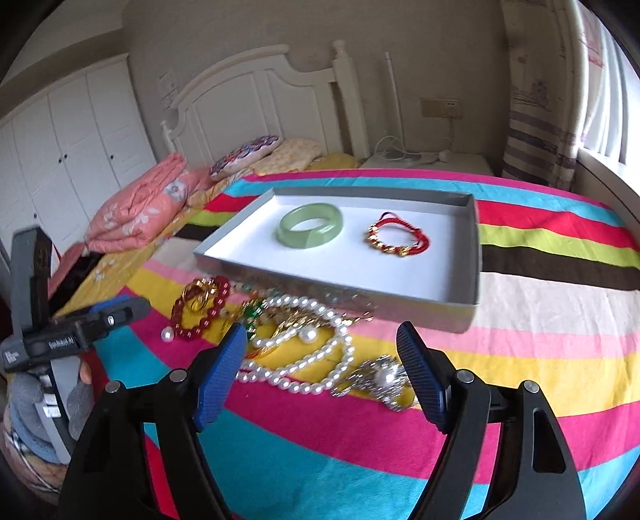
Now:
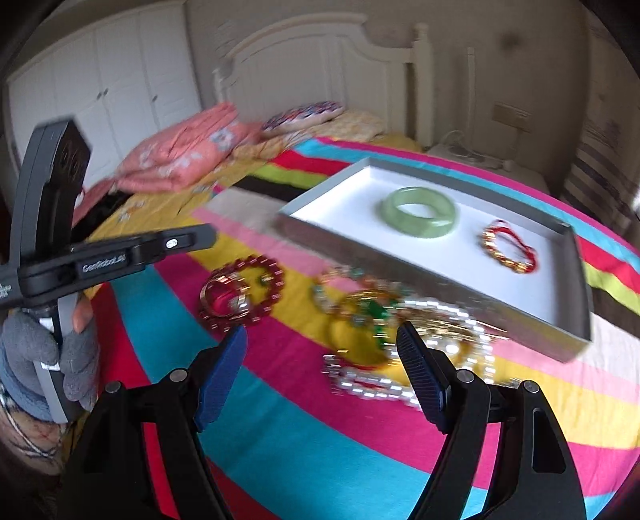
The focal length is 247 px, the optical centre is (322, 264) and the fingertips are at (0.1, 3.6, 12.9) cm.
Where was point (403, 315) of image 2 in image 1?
[272, 313]
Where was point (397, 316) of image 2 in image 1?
[268, 314]
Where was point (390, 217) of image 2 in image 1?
[281, 237]
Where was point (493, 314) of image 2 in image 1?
[359, 300]
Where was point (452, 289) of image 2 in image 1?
[311, 286]
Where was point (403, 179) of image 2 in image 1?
[305, 200]
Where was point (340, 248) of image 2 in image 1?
[237, 272]
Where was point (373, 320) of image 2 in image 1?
[247, 320]
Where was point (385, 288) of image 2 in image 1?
[263, 295]
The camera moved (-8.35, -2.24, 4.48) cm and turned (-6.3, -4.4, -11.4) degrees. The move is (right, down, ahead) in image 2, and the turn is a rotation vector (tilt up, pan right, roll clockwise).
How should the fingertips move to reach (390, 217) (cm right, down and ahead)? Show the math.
Match in image 1: (281, 237)
Lens distortion: small
Without the rotation = (281, 237) rotated by (6.3, 4.4, 11.4) degrees = (308, 204)
Parallax in x = 308 - 390 = -82 px
Pixels from centre = 308 - 322 = -14 px
Depth = (focal length × move right - pixels from centre × move ahead) / parallax = (247 × (-8.35) - (-14) × 4.48) / (-82) = (-2062.45 - (-62.72)) / (-82) = -1999.73 / (-82) = 24.4 cm
Right of the camera ≈ 7.0 cm
Down from the camera ≈ -4.9 cm
Offset = (right, down, depth) - fingertips = (7.0, -4.9, 24.4) - (0.1, 3.6, 12.9) = (6.9, -8.5, 11.5) cm
Between the fingers? no
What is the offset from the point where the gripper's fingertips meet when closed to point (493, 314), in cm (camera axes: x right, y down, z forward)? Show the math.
Match in image 1: (359, 300)
Lens distortion: too large to triangulate
Estimated depth ≈ 13.9 cm
Right of the camera ≈ 11.9 cm
Down from the camera ≈ 3.4 cm
Offset = (right, down, depth) - fingertips = (11.9, 3.4, 13.9) - (0.1, 3.6, 12.9) = (11.8, -0.2, 1.0) cm
Between the fingers? no
